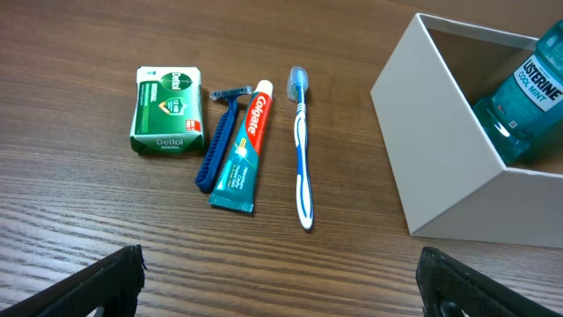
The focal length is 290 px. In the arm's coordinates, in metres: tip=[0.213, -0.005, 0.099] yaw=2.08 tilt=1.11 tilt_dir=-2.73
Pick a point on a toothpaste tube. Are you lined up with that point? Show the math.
Toothpaste tube: at (233, 192)
Spot straight below the gripper: (245, 315)
Gap right in the picture ≈ -0.019 m
Gap up in the picture ≈ 0.085 m
Picture right, in the arm's axes = (cos(yaw), sin(yaw)) = (cos(2.08), sin(2.08)) = (-0.487, 0.873)
Picture up, in the arm's axes = (-sin(yaw), cos(yaw)) = (-0.873, -0.487)
Move = gap right × picture right + gap up × picture up = -0.019 × (-0.487, 0.873) + 0.085 × (-0.873, -0.487) = (-0.065, -0.058) m
Target = tip + move = (0.213, -0.005) + (-0.065, -0.058) = (0.148, -0.063) m
Distance to move = √((-0.065)² + (-0.058)²) = 0.087 m
Lined up (within 0.02 m)? 0.087 ≥ 0.02, so no
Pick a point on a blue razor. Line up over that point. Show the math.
Blue razor: at (206, 177)
Spot straight below the gripper: (245, 315)
Gap right in the picture ≈ -0.042 m
Gap up in the picture ≈ 0.095 m
Picture right, in the arm's axes = (cos(yaw), sin(yaw)) = (cos(2.08), sin(2.08)) = (-0.487, 0.873)
Picture up, in the arm's axes = (-sin(yaw), cos(yaw)) = (-0.873, -0.487)
Move = gap right × picture right + gap up × picture up = -0.042 × (-0.487, 0.873) + 0.095 × (-0.873, -0.487) = (-0.062, -0.083) m
Target = tip + move = (0.213, -0.005) + (-0.062, -0.083) = (0.151, -0.088) m
Distance to move = √((-0.062)² + (-0.083)²) = 0.104 m
Lined up before moving (within 0.02 m)? 0.104 ≥ 0.02, so no
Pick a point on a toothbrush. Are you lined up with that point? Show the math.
Toothbrush: at (297, 82)
Spot straight below the gripper: (245, 315)
Gap right in the picture ≈ 0.034 m
Gap up in the picture ≈ 0.219 m
Picture right, in the arm's axes = (cos(yaw), sin(yaw)) = (cos(2.08), sin(2.08)) = (-0.487, 0.873)
Picture up, in the arm's axes = (-sin(yaw), cos(yaw)) = (-0.873, -0.487)
Move = gap right × picture right + gap up × picture up = 0.034 × (-0.487, 0.873) + 0.219 × (-0.873, -0.487) = (-0.208, -0.077) m
Target = tip + move = (0.213, -0.005) + (-0.208, -0.077) = (0.005, -0.082) m
Distance to move = √((-0.208)² + (-0.077)²) = 0.222 m
Lined up (within 0.02 m)? 0.222 ≥ 0.02, so no
